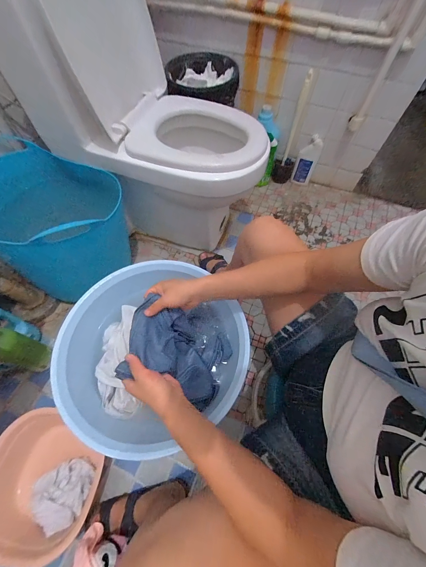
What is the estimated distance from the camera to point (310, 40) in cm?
77.7

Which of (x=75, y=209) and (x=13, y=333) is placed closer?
(x=13, y=333)

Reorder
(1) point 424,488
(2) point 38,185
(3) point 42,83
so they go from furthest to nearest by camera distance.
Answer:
(2) point 38,185
(3) point 42,83
(1) point 424,488

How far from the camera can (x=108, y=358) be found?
52.1 cm

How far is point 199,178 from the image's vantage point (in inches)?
23.67

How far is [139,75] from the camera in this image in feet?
2.359

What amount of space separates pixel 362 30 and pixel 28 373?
1.504 m

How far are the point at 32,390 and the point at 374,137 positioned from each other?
158.7cm

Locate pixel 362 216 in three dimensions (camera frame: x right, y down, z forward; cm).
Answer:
(70.7, -32.0, 108.9)

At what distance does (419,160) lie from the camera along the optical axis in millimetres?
1434

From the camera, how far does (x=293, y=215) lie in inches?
42.65

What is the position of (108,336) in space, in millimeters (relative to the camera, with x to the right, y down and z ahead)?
(-253, 129, 559)

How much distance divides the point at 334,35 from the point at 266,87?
28.5 centimetres

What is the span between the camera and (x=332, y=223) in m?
1.059

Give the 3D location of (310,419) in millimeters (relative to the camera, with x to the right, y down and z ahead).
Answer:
(174, 243, 411)

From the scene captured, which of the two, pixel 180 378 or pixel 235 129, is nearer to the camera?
pixel 180 378

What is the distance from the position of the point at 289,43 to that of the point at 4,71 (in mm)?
893

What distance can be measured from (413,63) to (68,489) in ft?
5.200

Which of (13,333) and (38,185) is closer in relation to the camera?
(13,333)

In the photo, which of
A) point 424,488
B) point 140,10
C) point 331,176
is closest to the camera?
point 424,488

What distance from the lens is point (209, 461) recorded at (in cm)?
29.6

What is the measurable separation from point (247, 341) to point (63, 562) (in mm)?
681

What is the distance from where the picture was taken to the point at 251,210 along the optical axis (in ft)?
3.546
